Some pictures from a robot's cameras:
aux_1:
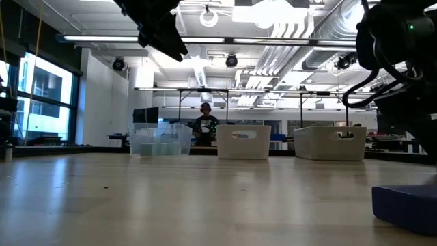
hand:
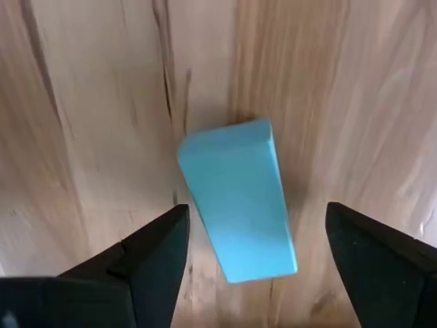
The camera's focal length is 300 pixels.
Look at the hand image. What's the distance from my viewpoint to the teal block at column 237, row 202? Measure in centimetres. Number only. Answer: 9.3
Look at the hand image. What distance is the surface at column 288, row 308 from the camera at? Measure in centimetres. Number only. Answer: 15.3
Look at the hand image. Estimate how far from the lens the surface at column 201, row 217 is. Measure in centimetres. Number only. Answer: 9.7
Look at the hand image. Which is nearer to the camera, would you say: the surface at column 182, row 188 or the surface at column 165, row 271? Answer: surface at column 165, row 271
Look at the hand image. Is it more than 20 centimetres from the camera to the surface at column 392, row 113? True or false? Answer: false
